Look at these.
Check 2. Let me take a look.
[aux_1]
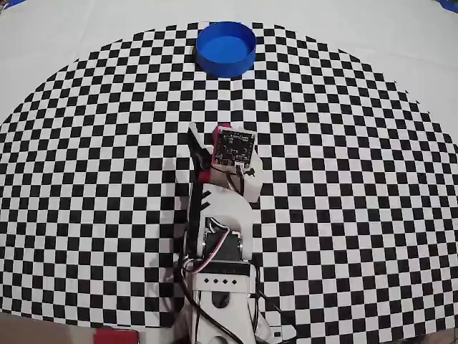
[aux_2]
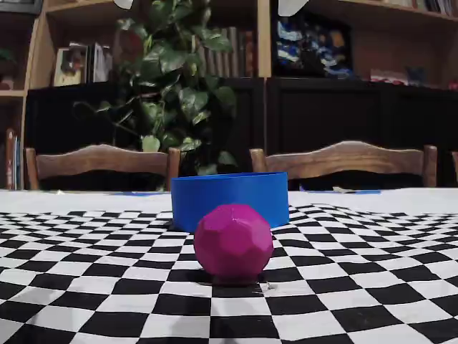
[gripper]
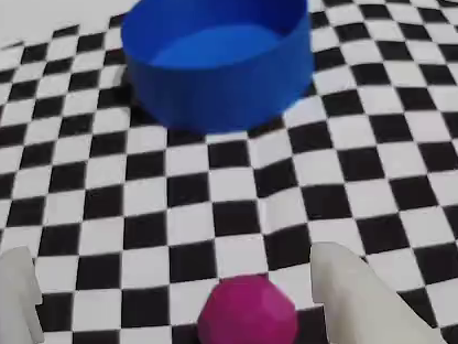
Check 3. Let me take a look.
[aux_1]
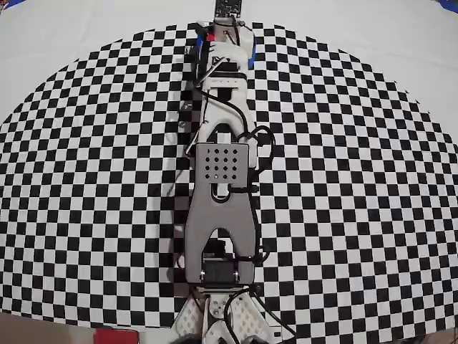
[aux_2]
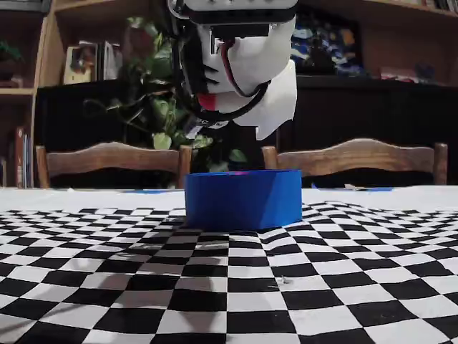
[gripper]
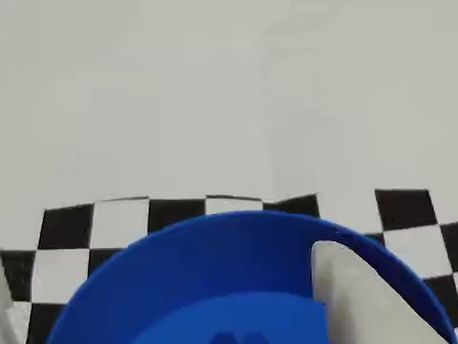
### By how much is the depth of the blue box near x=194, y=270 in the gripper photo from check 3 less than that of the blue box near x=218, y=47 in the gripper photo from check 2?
178 millimeters

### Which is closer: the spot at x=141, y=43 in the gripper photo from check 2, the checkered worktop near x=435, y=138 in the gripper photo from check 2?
the checkered worktop near x=435, y=138 in the gripper photo from check 2

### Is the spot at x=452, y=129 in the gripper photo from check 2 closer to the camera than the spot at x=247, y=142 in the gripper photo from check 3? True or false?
false

